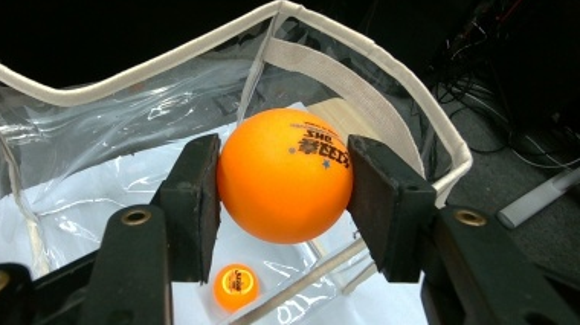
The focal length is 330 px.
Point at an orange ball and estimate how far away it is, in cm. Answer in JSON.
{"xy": [237, 281], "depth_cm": 28.5}
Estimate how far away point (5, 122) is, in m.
0.22
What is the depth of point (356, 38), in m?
0.24
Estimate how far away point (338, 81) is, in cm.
27.6
